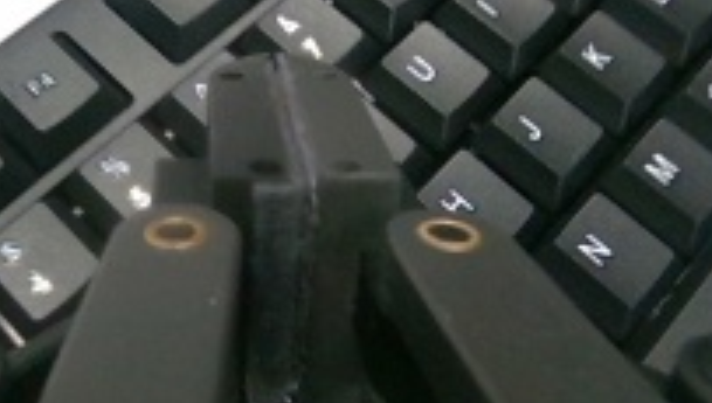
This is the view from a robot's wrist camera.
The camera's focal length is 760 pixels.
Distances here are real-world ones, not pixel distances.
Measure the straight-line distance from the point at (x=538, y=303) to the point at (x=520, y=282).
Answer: roughly 3 millimetres
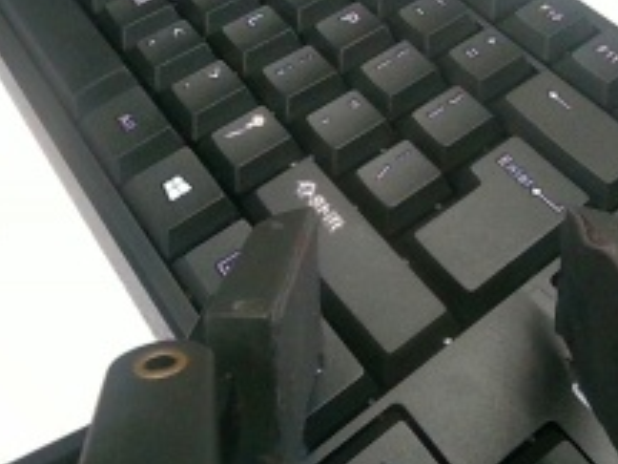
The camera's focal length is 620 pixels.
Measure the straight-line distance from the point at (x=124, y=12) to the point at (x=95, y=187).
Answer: roughly 52 millimetres
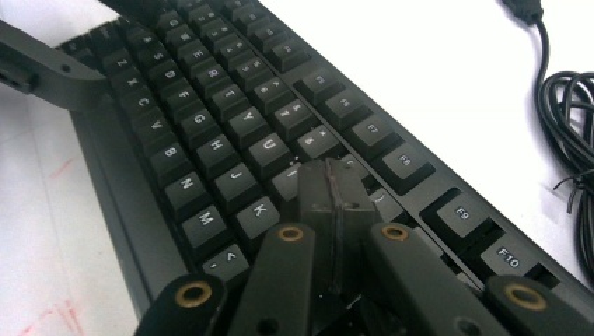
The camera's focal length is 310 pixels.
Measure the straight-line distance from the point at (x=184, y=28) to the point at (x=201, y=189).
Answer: roughly 110 millimetres
